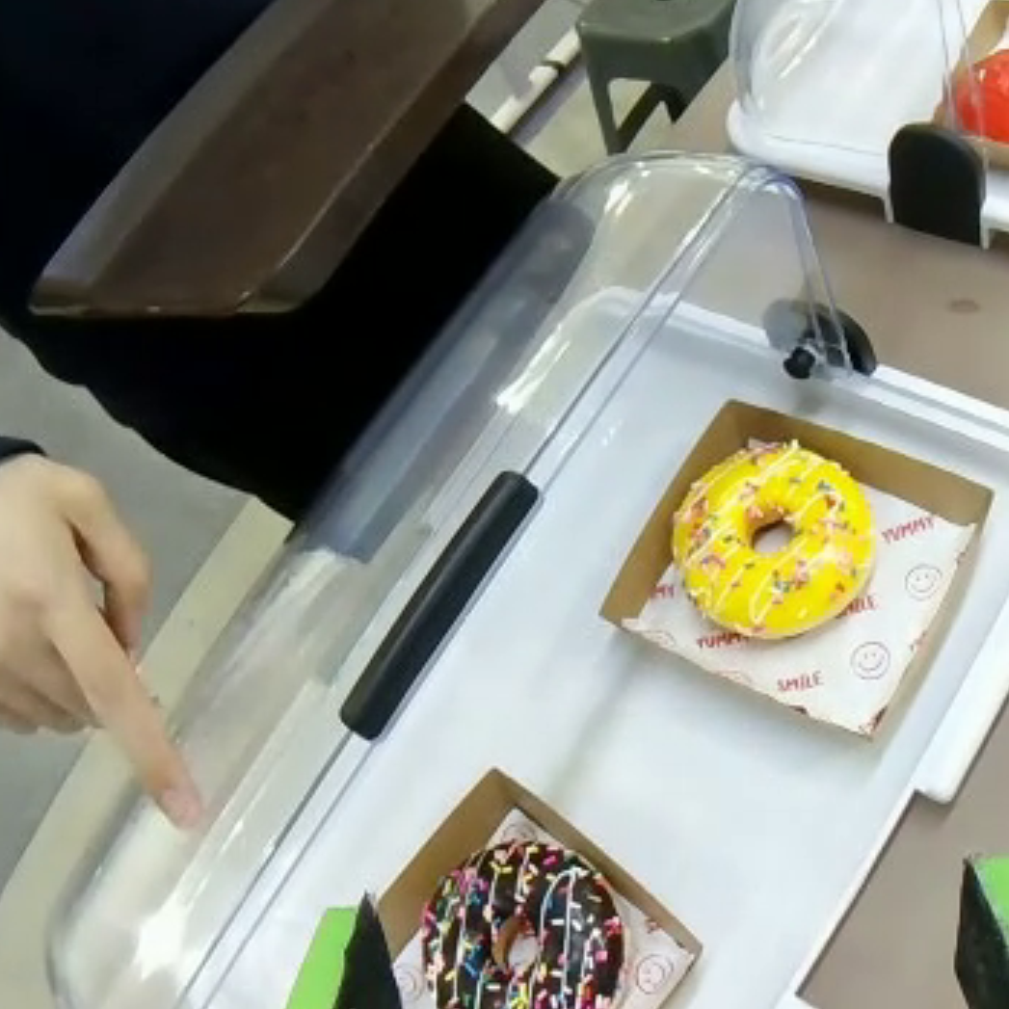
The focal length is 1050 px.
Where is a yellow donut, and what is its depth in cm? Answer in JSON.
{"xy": [787, 591], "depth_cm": 45.7}
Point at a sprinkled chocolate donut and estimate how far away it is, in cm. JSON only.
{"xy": [518, 889], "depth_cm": 42.3}
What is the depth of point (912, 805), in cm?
43.7
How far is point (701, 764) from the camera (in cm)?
46.7
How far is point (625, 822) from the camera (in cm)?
46.6
